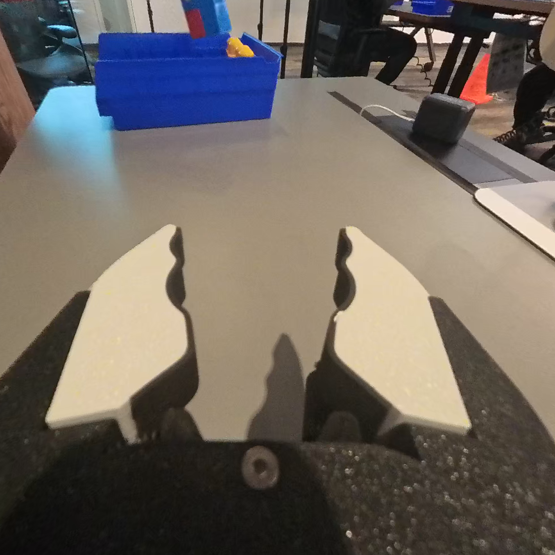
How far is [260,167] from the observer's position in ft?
1.402

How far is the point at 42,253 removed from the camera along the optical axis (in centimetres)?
28.6

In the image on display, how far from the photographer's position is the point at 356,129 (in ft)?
1.796

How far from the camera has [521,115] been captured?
2203 millimetres

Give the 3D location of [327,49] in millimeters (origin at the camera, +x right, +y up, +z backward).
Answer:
(367, 1706, -2212)

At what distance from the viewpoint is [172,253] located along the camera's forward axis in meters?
0.103

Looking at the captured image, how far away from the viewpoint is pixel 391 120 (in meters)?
0.581

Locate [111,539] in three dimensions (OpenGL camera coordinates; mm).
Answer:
(-22, -34, -44)

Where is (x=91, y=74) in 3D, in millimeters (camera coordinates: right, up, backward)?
(-1288, 1411, -1984)

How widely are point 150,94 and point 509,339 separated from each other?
0.535 metres

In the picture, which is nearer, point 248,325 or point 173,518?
point 173,518

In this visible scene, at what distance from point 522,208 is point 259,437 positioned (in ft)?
1.350

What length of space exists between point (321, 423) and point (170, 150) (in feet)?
1.351

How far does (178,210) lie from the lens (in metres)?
0.349

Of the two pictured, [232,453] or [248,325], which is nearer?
[232,453]

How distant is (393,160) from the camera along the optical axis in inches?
18.60

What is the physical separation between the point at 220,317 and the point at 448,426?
0.207 metres

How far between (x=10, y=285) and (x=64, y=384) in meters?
0.267

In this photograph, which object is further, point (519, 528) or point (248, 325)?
point (248, 325)

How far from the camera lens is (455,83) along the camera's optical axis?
84.43 inches

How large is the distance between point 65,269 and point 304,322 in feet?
0.713
